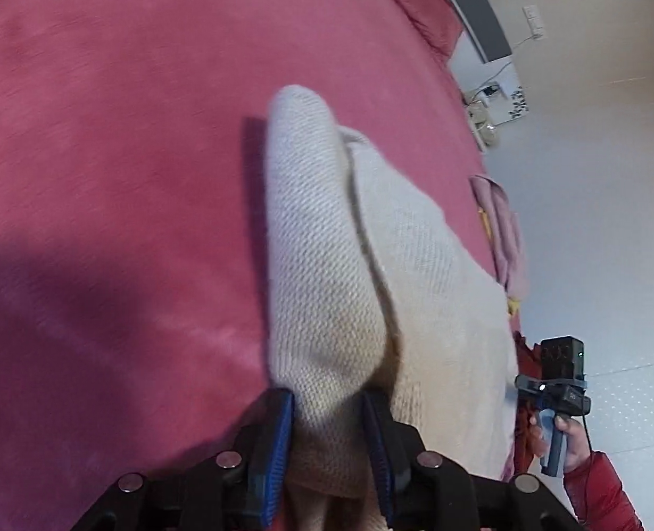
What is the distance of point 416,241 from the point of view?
0.17 meters

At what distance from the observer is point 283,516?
3.70 inches

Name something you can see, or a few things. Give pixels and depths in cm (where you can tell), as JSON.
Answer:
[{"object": "red sleeve", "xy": [612, 514]}, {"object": "floor", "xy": [628, 205]}, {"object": "pink bedspread", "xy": [69, 152], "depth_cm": 6.9}]

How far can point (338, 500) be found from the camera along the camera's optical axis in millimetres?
107

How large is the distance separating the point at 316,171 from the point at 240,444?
0.321 ft

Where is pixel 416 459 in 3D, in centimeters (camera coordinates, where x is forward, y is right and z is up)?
(6.9, 2.2, -4.7)

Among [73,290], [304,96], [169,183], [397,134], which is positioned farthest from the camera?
[397,134]

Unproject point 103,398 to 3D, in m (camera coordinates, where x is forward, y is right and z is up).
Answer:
(0.064, -0.057, -0.032)

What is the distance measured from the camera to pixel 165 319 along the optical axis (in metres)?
0.08

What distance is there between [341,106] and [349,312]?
16.8 cm

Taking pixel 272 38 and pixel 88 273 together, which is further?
pixel 272 38

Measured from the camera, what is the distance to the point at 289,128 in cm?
12.6

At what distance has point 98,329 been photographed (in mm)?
69

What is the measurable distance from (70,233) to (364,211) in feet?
0.36

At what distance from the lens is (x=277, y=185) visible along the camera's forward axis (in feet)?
0.40

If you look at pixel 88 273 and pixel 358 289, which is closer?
pixel 88 273

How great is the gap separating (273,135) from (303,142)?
0.01m

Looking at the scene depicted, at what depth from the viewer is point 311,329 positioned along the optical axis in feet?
0.36
